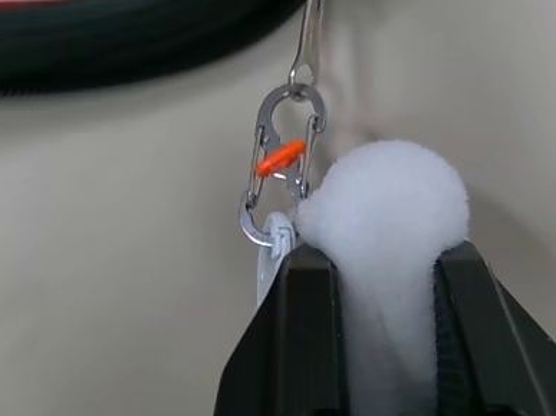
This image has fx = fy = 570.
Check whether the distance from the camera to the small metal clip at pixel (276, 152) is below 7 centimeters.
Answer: No
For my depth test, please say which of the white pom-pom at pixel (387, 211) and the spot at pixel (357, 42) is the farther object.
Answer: The spot at pixel (357, 42)
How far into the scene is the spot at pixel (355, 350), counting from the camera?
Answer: Approximately 7.4 centimeters
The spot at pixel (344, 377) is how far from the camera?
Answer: Approximately 6.4 centimeters
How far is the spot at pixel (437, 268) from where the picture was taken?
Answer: Approximately 7.5 centimeters
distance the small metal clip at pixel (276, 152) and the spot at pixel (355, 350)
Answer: Approximately 5.5 centimeters
